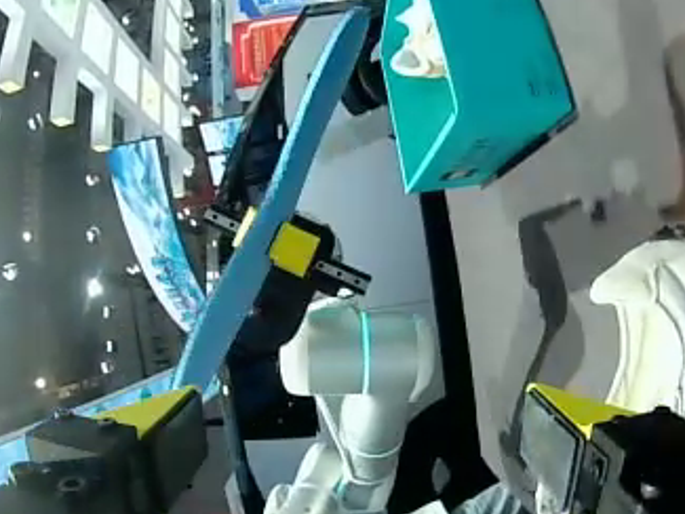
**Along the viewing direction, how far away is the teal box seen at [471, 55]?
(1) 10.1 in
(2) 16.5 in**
2

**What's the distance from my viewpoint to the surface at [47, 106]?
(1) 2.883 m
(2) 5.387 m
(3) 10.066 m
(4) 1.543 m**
2

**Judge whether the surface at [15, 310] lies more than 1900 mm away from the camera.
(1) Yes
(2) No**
1

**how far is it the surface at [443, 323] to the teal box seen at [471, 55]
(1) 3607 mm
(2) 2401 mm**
2

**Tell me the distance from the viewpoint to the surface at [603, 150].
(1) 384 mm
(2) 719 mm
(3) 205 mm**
1

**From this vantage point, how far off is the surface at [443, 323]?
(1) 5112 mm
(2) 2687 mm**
2

